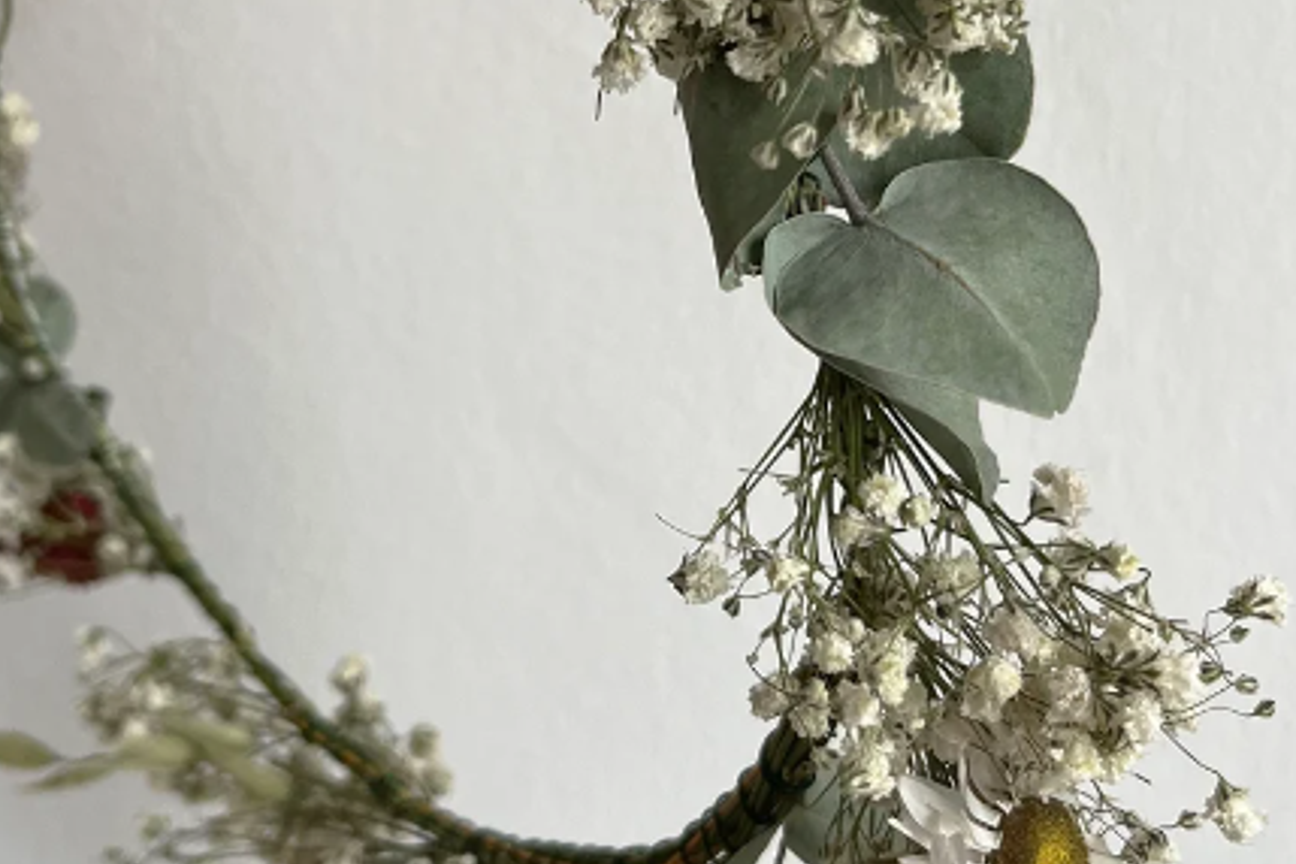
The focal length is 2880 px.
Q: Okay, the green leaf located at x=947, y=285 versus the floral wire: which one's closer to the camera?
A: The green leaf
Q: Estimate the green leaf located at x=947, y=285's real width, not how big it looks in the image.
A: About 1.4 in
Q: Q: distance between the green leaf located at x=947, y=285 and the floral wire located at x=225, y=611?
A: About 6.5 in
